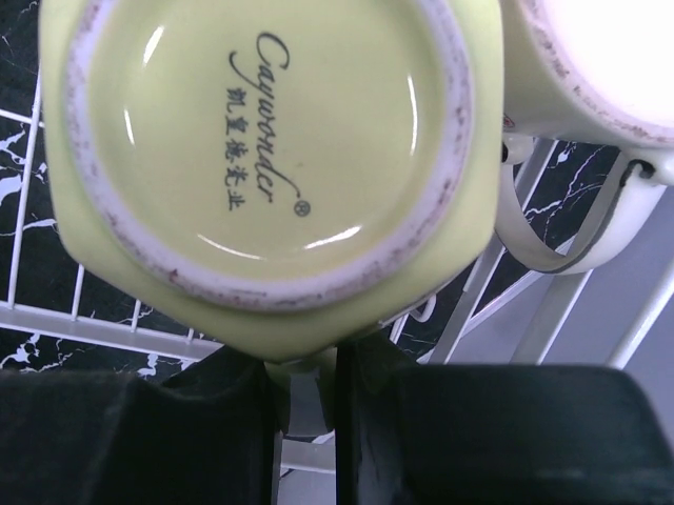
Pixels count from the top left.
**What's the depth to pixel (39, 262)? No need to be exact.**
23 cm

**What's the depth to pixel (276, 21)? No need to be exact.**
7 cm

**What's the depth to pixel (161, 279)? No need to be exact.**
7 cm

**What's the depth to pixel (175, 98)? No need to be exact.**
7 cm

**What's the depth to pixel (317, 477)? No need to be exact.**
32 cm

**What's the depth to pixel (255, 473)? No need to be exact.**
8 cm

